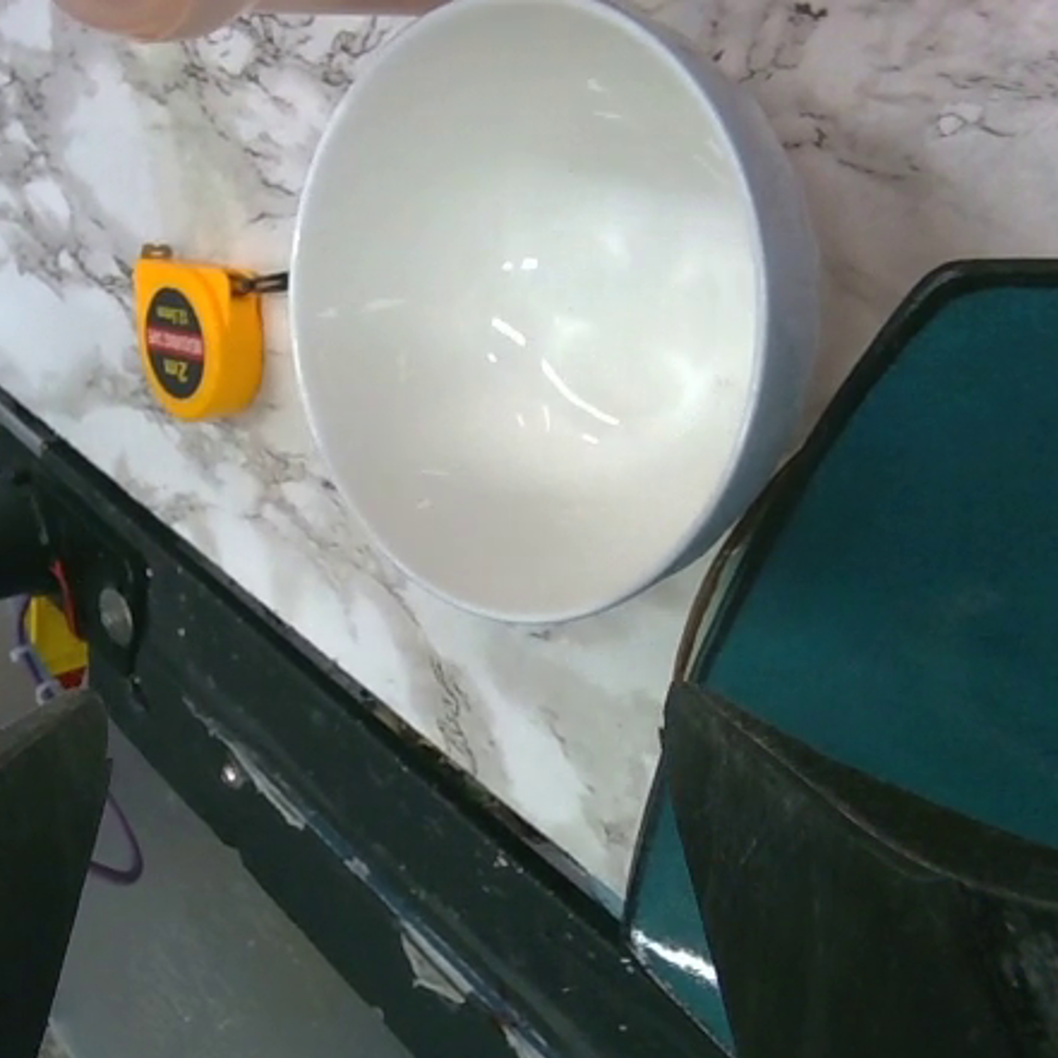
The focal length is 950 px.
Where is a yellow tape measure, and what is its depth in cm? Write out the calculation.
Pixel: (200, 310)
Opposite edges: (179, 415), (213, 265)
Span in the image = √((213 - 179)² + (415 - 265)²) = 154 px
True span ≈ 5.6 cm
Depth = focal length × true span / span in the image = 950 × 5.6 / 154 = 34.5 cm
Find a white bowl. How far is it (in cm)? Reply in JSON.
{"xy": [555, 322], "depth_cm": 23.6}
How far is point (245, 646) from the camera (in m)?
0.40
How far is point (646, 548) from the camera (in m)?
0.18
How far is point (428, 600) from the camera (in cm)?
30.9
